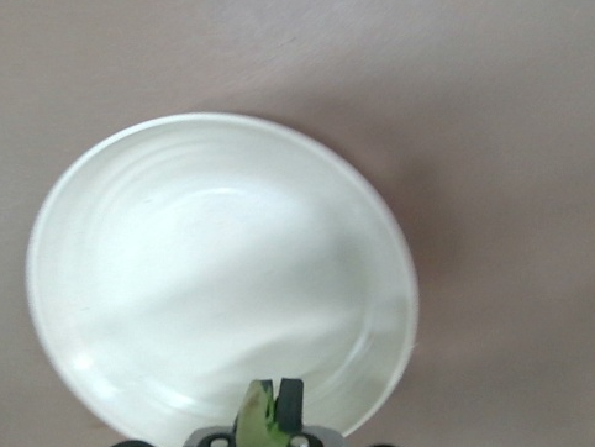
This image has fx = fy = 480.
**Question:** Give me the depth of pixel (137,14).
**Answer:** 9.0 in

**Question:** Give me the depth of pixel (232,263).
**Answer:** 10.0 in

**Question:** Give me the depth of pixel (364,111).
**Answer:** 9.1 in

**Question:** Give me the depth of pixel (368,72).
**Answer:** 8.9 in

